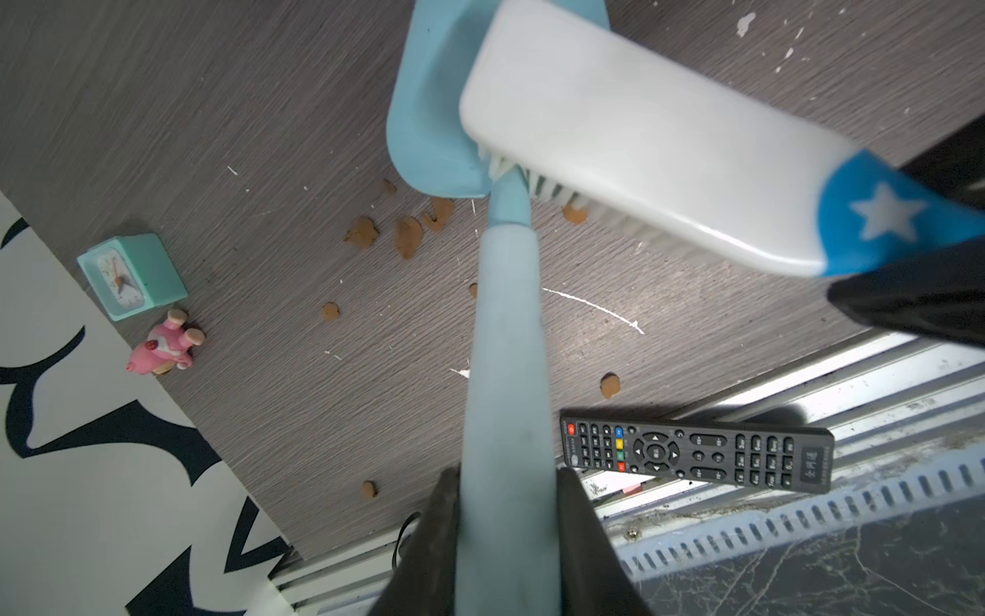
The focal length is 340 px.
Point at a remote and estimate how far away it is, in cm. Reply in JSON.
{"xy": [698, 453], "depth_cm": 23.8}
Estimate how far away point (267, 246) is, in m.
0.288
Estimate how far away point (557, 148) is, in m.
0.083
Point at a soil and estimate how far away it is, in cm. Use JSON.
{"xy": [408, 235], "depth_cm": 25.5}
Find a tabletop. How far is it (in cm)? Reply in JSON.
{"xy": [267, 133], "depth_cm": 26.0}
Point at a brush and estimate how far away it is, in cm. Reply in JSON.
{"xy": [630, 139], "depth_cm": 8.2}
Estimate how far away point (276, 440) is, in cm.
35.2
